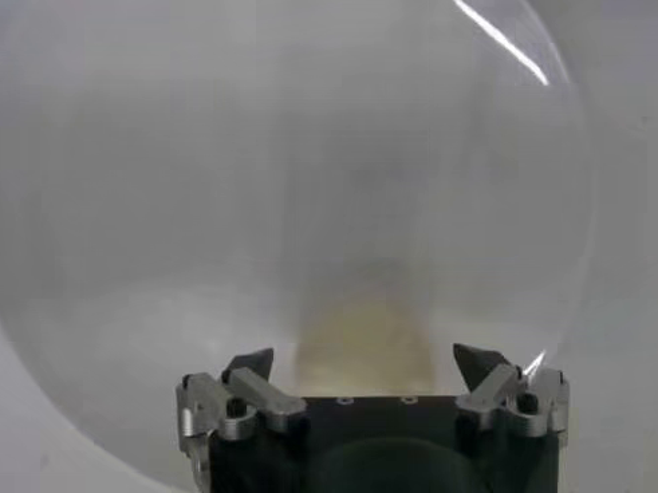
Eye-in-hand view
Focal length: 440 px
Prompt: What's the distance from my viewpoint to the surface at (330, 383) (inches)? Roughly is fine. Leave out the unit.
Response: 10

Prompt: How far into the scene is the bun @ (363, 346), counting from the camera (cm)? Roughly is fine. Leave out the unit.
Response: 25

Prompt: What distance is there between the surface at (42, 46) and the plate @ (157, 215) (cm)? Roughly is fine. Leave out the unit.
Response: 9

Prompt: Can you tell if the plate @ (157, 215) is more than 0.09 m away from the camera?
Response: Yes

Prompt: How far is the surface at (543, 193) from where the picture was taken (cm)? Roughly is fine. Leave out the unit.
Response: 25

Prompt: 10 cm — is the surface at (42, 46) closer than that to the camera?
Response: No

